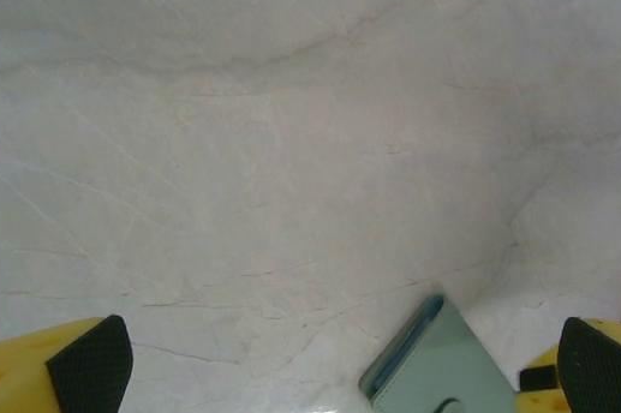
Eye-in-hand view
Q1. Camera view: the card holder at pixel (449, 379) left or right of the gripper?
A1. right

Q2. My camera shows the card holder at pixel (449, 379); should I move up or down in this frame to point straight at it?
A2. down

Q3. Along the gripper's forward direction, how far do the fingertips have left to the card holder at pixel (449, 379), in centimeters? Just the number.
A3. 13

